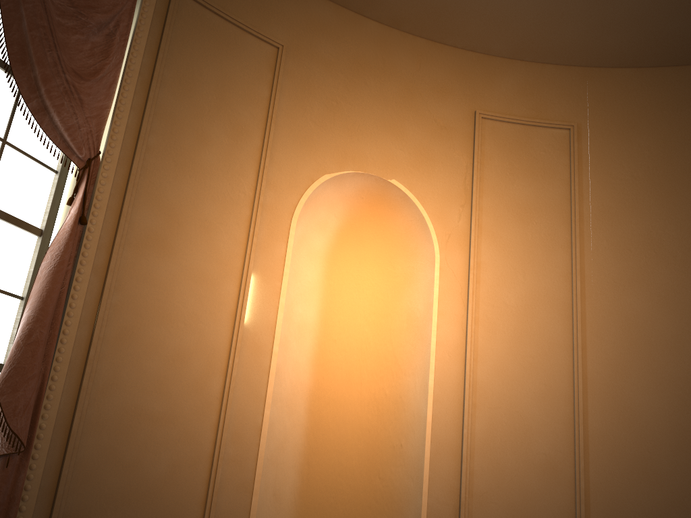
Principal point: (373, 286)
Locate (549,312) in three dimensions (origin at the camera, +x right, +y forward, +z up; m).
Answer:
(1.09, 3.70, -0.16)

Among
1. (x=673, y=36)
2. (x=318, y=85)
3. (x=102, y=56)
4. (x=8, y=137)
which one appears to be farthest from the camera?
(x=673, y=36)

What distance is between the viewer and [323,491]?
3.54 meters

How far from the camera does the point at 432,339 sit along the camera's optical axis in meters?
3.53

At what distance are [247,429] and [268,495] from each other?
545mm

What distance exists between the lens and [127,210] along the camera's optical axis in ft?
9.12

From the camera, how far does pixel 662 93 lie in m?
4.12

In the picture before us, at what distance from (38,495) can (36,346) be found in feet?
1.93

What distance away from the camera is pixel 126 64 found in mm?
2900

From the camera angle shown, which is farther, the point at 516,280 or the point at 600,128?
the point at 600,128

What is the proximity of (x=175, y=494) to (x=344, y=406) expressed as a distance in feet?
4.06

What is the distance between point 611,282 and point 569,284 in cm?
26

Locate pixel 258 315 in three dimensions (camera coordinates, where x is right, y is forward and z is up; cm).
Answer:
(-60, 313, -15)

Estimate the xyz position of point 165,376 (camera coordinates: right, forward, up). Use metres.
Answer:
(-0.97, 2.79, -0.42)

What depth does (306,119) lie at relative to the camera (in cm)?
356

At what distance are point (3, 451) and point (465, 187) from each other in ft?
9.38

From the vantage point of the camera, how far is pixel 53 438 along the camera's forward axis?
2424 mm

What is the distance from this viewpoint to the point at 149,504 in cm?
264

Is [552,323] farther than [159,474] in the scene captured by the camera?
Yes

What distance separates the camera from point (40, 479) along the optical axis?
2.37 metres

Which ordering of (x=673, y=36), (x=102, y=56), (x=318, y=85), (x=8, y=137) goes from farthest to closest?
1. (x=673, y=36)
2. (x=318, y=85)
3. (x=102, y=56)
4. (x=8, y=137)

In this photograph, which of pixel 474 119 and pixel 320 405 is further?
pixel 474 119

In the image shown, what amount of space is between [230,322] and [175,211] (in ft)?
2.01
